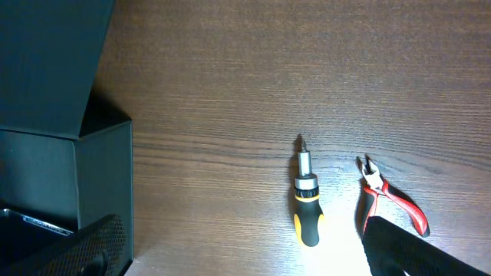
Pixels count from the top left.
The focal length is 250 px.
Query: How far away is the yellow-and-black screwdriver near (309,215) from the hand's fingertips (centimeters)?
Result: About 17.0 cm.
